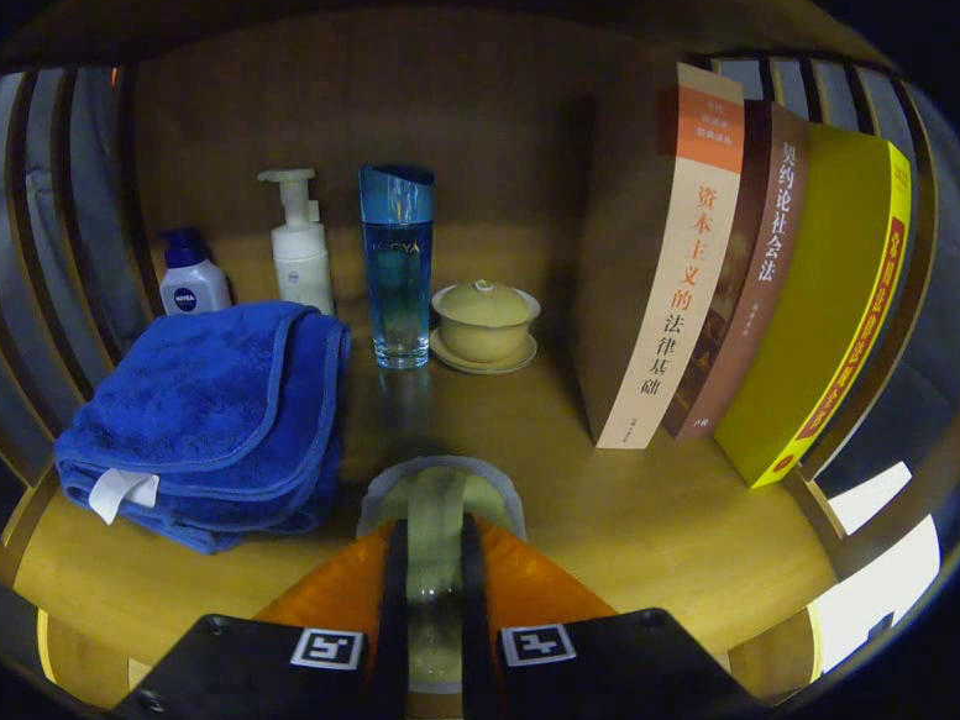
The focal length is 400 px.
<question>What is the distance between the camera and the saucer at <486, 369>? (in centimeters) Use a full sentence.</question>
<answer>The estimated depth of the saucer at <486, 369> from the camera is 33.2 centimeters.</answer>
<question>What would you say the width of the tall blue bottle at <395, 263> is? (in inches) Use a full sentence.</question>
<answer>A gripper closing on the tall blue bottle at <395, 263> needs an opening of about 2.0 inches.</answer>
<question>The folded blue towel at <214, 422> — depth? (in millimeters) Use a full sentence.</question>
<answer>The estimated depth of the folded blue towel at <214, 422> from the camera is 192 millimeters.</answer>
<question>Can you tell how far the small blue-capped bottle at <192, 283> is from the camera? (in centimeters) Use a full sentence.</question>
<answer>The depth of the small blue-capped bottle at <192, 283> is 31.5 centimeters.</answer>
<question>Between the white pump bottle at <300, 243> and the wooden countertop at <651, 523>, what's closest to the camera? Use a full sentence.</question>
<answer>Of the wooden countertop at <651, 523> and the white pump bottle at <300, 243>, the one nearer the lens is the wooden countertop.</answer>
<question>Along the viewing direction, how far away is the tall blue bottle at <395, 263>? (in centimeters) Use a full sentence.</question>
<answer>The tall blue bottle at <395, 263> sits 29.5 centimeters from the camera.</answer>
